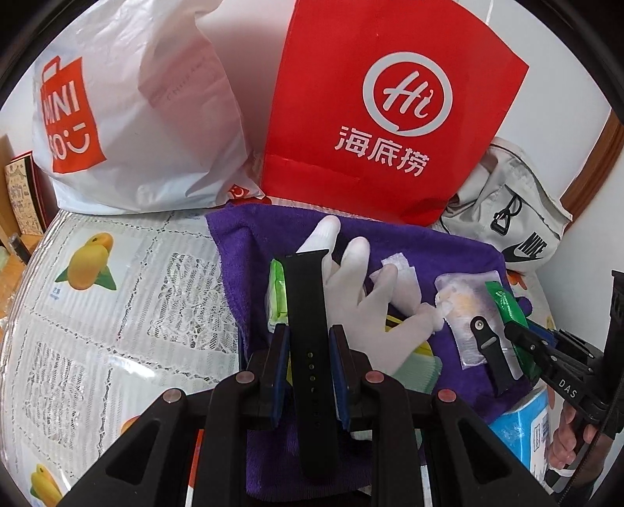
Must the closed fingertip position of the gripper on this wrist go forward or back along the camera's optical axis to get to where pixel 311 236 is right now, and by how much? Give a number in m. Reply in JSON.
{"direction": "forward", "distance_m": 0.021}

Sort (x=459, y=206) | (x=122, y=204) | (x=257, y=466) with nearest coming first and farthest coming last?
(x=257, y=466), (x=122, y=204), (x=459, y=206)

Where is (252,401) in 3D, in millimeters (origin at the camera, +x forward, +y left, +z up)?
(71, 19, -44)

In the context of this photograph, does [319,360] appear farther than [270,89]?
No

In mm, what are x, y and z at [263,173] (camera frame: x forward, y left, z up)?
(241, 48, 106)

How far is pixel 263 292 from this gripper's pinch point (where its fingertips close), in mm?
51

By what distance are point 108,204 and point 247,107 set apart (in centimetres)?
19.3

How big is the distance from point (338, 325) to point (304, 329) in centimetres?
1.8

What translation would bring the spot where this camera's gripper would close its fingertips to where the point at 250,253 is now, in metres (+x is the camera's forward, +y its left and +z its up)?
(0.040, 0.042, 0.047)

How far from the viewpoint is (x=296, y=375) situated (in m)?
0.110

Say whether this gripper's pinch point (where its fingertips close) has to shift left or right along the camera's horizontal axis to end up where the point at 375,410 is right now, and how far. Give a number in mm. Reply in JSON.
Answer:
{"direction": "right", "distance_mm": 22}

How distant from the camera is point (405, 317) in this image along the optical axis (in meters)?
0.203

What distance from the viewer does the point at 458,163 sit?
0.203m

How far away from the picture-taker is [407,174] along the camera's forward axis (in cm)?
22.3

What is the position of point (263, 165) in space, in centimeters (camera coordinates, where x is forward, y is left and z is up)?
(24.4, 5.0, 11.6)

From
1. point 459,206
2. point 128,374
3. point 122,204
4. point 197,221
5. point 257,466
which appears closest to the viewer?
point 257,466

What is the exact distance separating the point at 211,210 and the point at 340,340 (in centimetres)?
19.2

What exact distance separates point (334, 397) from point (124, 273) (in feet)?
0.628

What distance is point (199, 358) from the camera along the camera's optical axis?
0.490 ft

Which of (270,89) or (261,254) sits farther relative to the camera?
(270,89)

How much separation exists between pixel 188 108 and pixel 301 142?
0.368ft

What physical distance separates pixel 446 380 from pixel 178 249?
0.890 feet

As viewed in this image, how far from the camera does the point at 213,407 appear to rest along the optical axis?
0.199 feet

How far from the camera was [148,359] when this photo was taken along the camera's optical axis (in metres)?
0.136

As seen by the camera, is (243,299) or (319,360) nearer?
(319,360)

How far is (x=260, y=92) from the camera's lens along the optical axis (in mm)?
233

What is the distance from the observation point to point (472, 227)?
278 mm
